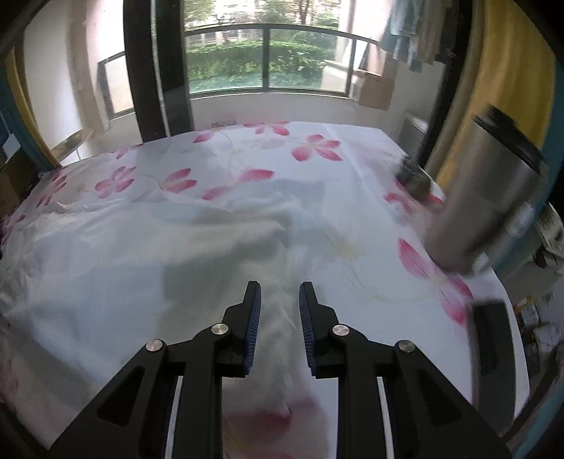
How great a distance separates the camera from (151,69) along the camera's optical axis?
0.980ft

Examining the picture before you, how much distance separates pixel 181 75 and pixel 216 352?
0.512 metres

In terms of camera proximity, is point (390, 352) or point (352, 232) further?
point (352, 232)

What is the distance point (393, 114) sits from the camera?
1558 millimetres

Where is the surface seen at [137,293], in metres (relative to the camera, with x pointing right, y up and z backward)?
(-0.133, -0.055, -0.166)

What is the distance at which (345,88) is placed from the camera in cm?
155.3

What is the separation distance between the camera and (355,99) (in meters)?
1.514

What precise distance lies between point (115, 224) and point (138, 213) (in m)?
0.039

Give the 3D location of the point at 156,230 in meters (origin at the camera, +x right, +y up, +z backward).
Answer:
(-0.144, 0.005, -0.224)

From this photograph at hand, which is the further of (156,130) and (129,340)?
(156,130)

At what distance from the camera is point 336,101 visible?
1522 mm

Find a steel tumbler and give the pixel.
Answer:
[490, 198]

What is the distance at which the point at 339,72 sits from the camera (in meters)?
1.466

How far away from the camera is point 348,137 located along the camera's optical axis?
0.373m

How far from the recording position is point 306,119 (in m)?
1.623

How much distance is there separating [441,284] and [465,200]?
8.9 cm

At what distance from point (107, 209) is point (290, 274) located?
11.19 inches

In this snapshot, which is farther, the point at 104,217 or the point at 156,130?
the point at 156,130
